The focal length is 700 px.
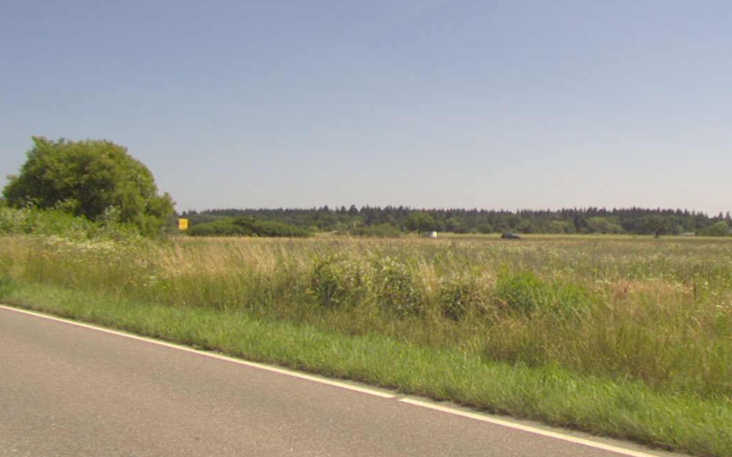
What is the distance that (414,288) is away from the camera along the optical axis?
12287 mm

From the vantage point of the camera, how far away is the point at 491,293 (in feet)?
33.5

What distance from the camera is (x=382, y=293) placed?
1192 centimetres

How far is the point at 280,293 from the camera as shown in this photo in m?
12.1

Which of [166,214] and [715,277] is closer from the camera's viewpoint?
[715,277]

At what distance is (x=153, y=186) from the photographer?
38.2 m

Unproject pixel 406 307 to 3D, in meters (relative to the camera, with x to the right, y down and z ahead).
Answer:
(0.60, 1.11, 10.07)

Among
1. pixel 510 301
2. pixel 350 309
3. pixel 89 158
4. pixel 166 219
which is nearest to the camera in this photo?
pixel 510 301

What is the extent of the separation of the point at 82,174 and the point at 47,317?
24.8 meters

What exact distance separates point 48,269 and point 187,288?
7.14m

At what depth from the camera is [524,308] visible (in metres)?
9.86

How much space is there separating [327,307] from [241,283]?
2563 millimetres

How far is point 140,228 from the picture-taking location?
35.2 m

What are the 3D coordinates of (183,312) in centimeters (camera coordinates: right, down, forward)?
(-340, 154, 1372)

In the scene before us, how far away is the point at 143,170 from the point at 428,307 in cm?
2976

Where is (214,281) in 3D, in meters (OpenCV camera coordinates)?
(-2.92, 1.00, 14.11)

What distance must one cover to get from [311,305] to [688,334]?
615cm

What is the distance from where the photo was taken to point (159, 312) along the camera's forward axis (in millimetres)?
12653

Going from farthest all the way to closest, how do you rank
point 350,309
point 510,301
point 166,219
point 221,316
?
point 166,219, point 221,316, point 350,309, point 510,301

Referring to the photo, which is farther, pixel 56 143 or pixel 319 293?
pixel 56 143

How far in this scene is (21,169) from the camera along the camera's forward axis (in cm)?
3693

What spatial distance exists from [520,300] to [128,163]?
31238 mm
